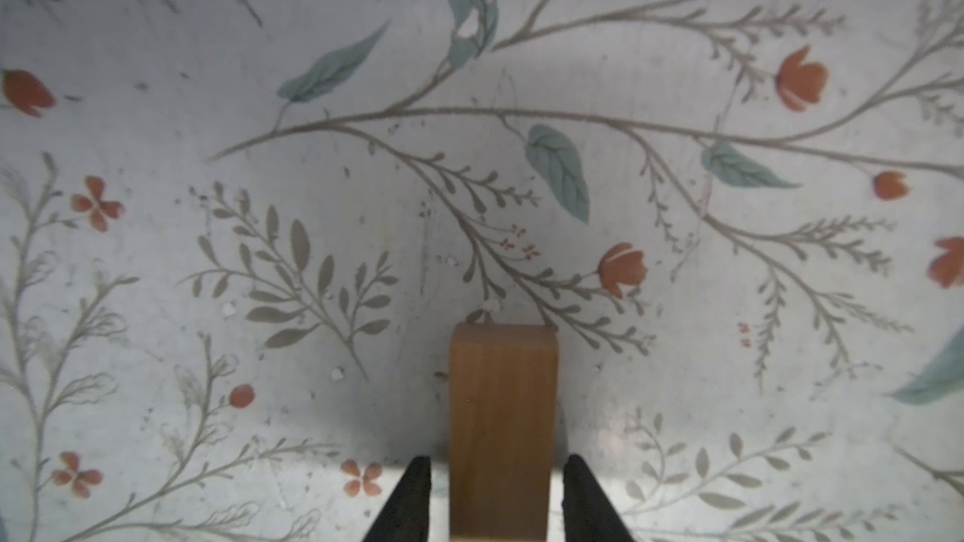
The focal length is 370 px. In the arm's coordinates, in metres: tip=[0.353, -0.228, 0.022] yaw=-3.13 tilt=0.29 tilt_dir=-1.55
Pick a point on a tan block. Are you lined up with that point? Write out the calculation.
Tan block: pixel (500, 394)
Going straight down, the gripper lands at: (494, 474)
Offset right in the picture ≈ 0.001 m
Offset up in the picture ≈ 0.026 m
Picture right, in the arm's axes = (cos(yaw), sin(yaw)) = (cos(-3.13), sin(-3.13)) = (-1.000, -0.012)
Picture up, in the arm's axes = (-sin(yaw), cos(yaw)) = (0.012, -1.000)
Move = offset right × picture right + offset up × picture up = 0.001 × (-1.000, -0.012) + 0.026 × (0.012, -1.000) = (-0.001, -0.026) m
New position = tip + move = (0.353, -0.228) + (-0.001, -0.026) = (0.352, -0.254) m
Distance to move = √((-0.001)² + (-0.026)²) = 0.026 m
Lined up (within 0.02 m)? 0.026 ≥ 0.02, so no
